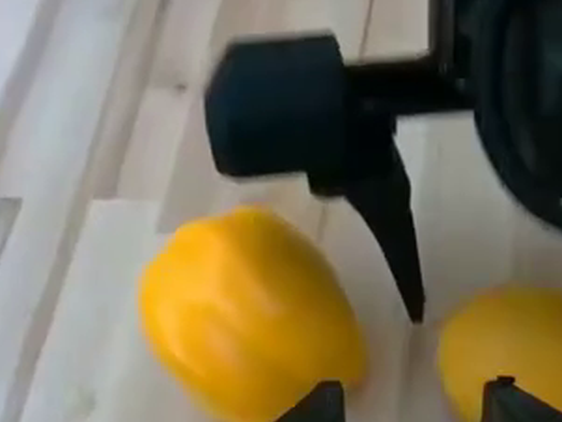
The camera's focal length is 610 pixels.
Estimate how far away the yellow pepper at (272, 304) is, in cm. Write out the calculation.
Physical size ≈ 6.9 cm
Edge pixels: (157, 356), (335, 276)
Size in the image = √((335 - 157)² + (356 - 276)²) = 195 px
Depth = focal length × physical size / size in the image = 610 × 6.9 / 195 = 21.6 cm
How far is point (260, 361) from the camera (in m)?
0.202
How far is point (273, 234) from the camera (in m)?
0.217
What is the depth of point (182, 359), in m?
0.210
